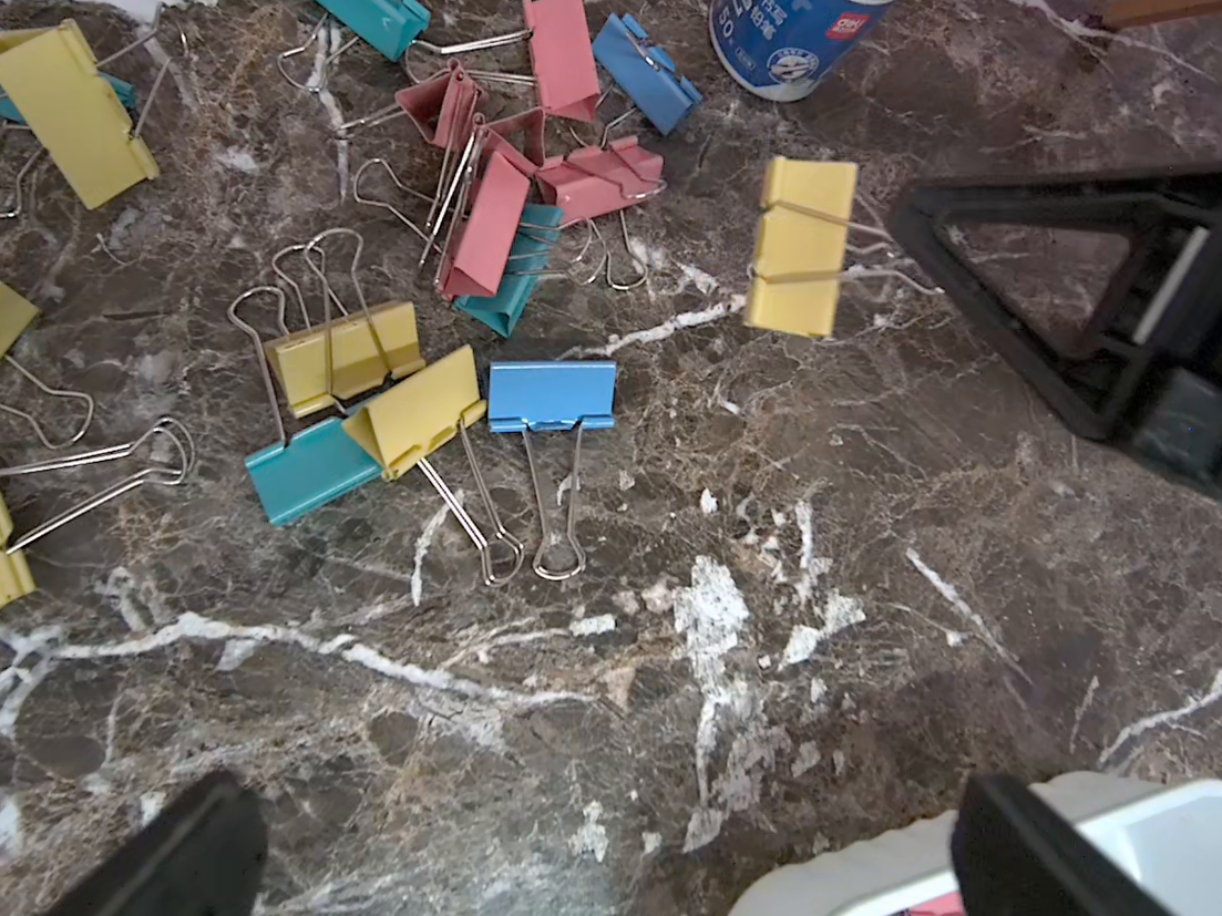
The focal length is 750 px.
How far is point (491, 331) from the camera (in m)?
0.303
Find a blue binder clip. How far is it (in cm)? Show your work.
Position in the image: (494, 311)
Opposite edges: (481, 320), (550, 206)
Size in the image = sqrt((550 - 481)^2 + (320 - 206)^2) = 133 px
Real size: about 5.2 cm
Depth = focal length * real size / size in the image = 750 * 5.2 / 133 = 29.3 cm
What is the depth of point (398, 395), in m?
0.257
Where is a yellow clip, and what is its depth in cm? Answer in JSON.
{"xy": [44, 67], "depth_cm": 22.9}
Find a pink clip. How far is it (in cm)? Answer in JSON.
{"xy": [561, 48], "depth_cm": 32.2}
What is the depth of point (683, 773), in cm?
28.9
